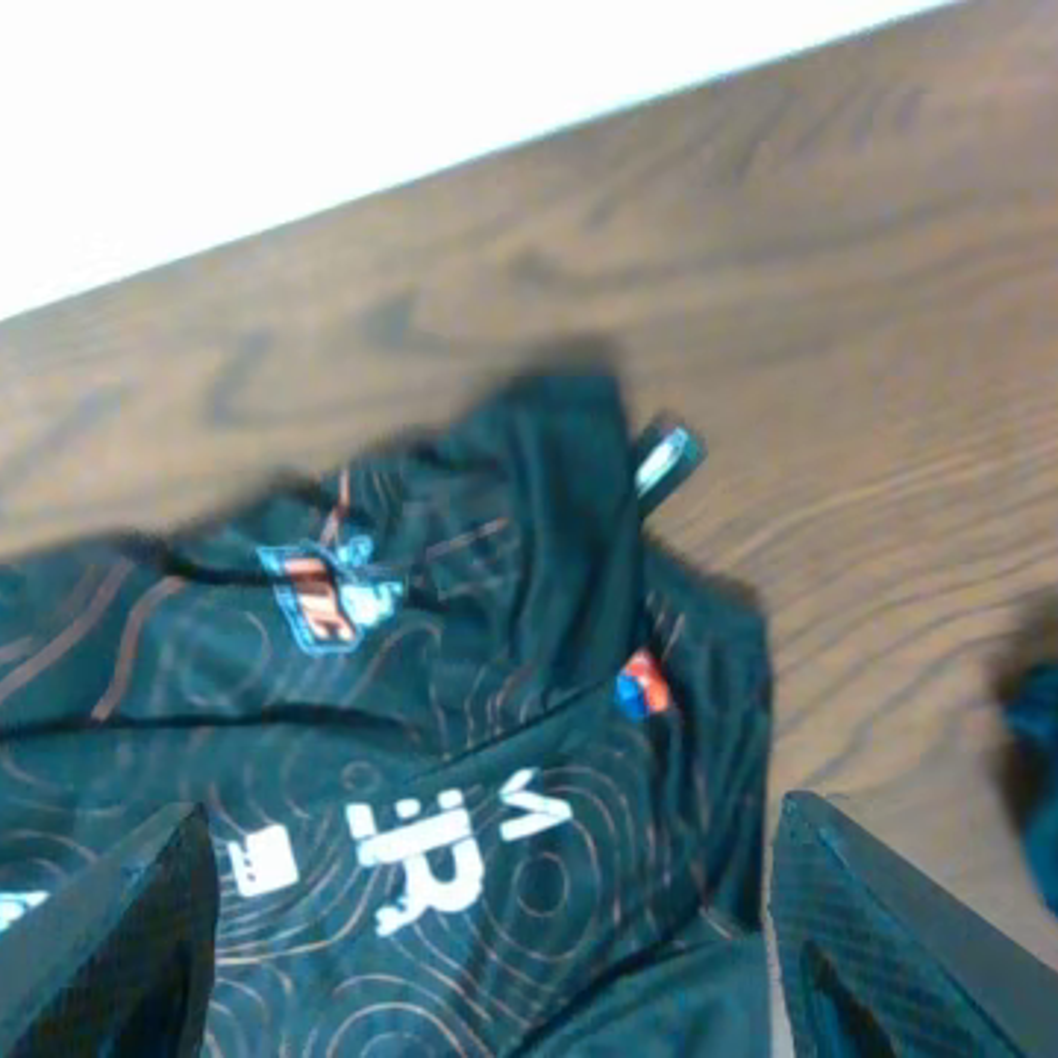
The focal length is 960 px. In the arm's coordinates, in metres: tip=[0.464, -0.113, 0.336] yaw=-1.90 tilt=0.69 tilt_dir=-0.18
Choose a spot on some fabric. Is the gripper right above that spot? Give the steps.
Fabric: at (324, 671)
Spot straight below the gripper: (579, 797)
Error right in the picture: about -0.117 m
Error up in the picture: about 0.054 m
Picture right, in the arm's axes = (cos(yaw), sin(yaw)) = (cos(-1.90), sin(-1.90)) = (-0.323, -0.946)
Picture up, in the arm's axes = (-sin(yaw), cos(yaw)) = (0.946, -0.323)
Move = error right * picture right + error up * picture up = -0.117 * (-0.323, -0.946) + 0.054 * (0.946, -0.323) = (0.089, 0.093) m
Goal = tip + move = (0.464, -0.113) + (0.089, 0.093) = (0.553, -0.020) m
Distance to move = sqrt(0.089^2 + 0.093^2) = 0.129 m
Lined up (within 0.02 m)? 0.129 >= 0.02, so no
